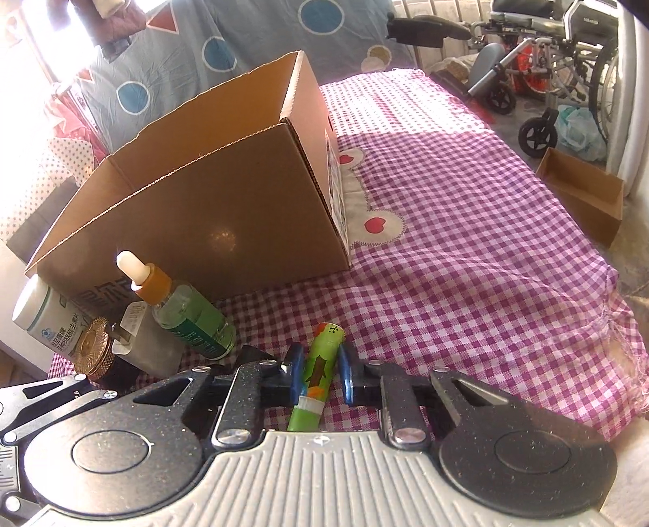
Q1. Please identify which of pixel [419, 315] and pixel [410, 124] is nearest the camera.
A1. pixel [419, 315]

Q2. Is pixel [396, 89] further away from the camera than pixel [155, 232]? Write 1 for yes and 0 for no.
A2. 1

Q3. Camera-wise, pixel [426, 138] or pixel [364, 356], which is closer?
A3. pixel [364, 356]

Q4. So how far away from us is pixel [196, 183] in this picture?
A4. 134 millimeters

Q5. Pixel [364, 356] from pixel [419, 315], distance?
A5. 38 millimeters

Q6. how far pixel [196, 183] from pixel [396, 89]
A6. 330 millimeters

